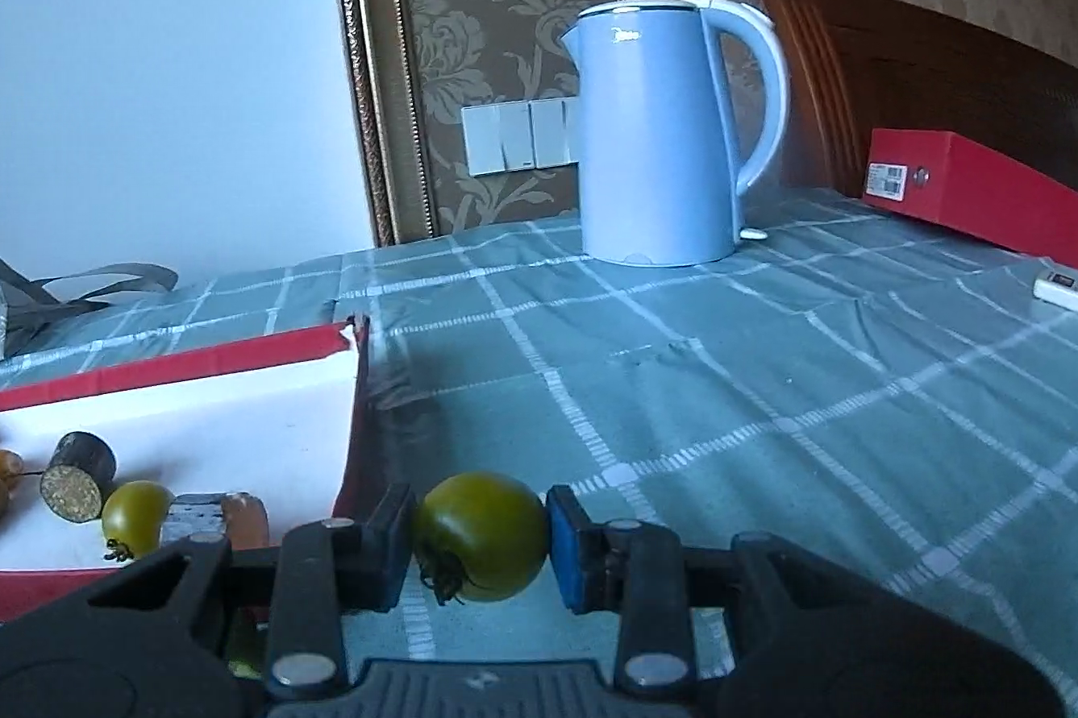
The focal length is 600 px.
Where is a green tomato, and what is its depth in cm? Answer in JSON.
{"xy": [136, 508], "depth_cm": 20.1}
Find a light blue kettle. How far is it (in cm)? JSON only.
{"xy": [664, 178], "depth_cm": 47.0}
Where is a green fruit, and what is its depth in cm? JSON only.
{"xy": [481, 530], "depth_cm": 11.9}
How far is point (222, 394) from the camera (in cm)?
33.6
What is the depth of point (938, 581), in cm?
14.9
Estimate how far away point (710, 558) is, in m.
0.086
